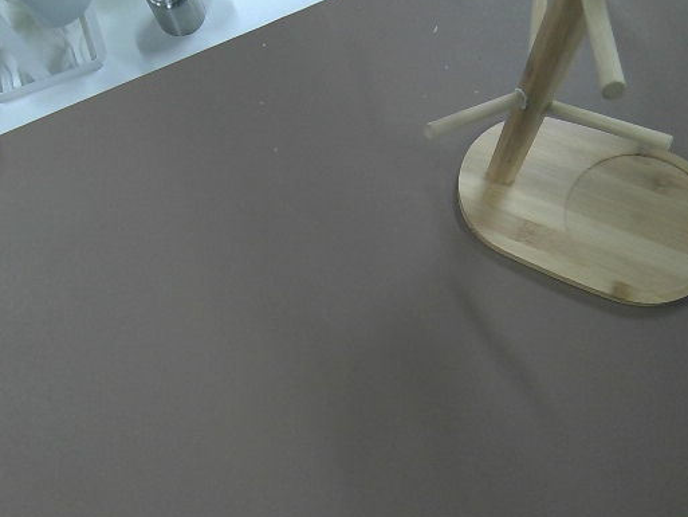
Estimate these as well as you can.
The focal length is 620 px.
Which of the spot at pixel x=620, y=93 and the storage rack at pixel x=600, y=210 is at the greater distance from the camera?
The storage rack at pixel x=600, y=210
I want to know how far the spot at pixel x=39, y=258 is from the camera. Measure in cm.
54.2 centimetres
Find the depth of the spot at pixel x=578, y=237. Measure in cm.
50.9 centimetres
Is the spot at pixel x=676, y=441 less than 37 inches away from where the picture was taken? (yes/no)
Yes
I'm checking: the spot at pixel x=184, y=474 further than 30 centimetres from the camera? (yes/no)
Yes
